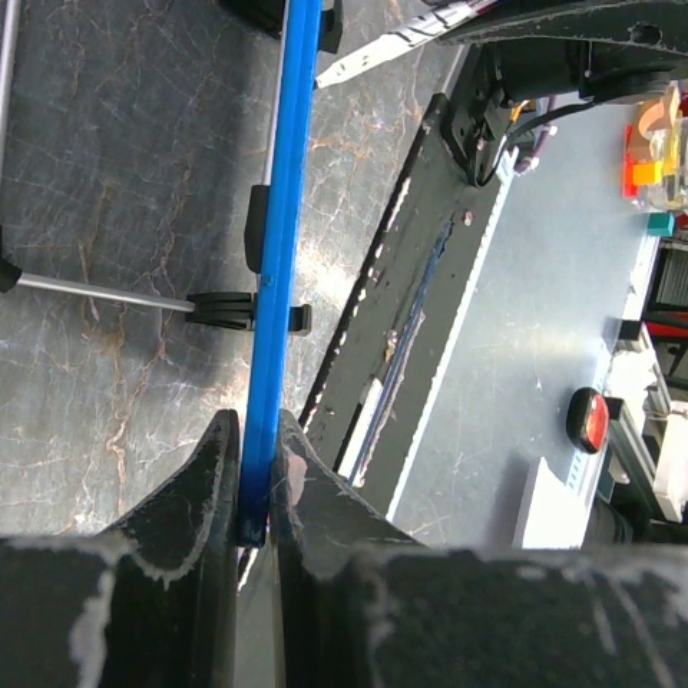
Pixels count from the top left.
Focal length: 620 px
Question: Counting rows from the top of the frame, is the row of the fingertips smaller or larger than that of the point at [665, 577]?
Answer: The row number is smaller for the fingertips.

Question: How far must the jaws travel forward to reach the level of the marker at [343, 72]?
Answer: Estimated 6.4 inches.

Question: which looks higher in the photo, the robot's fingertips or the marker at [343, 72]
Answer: The marker at [343, 72] is higher in the photo.

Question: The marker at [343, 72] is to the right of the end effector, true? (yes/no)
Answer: Yes

